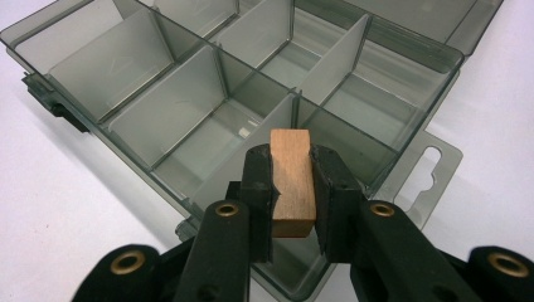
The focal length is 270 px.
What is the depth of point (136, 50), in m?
0.154
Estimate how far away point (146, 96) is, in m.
0.116
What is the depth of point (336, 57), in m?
0.134
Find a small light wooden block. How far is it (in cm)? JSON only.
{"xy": [294, 215], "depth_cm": 7.8}
